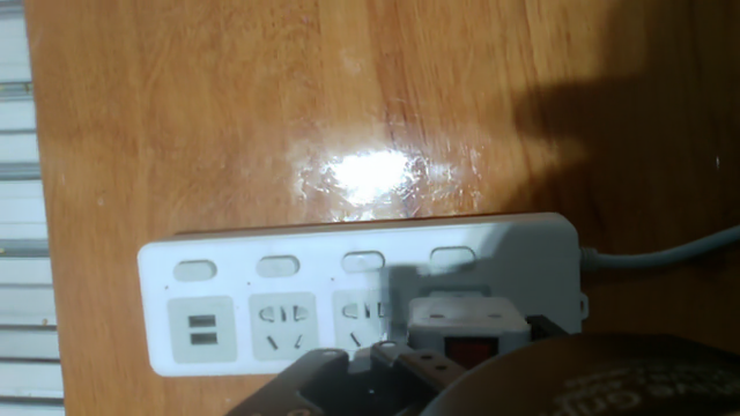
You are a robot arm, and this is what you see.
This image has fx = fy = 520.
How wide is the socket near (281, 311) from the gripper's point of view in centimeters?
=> 3.3 cm
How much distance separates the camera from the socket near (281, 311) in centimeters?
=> 25.5 cm
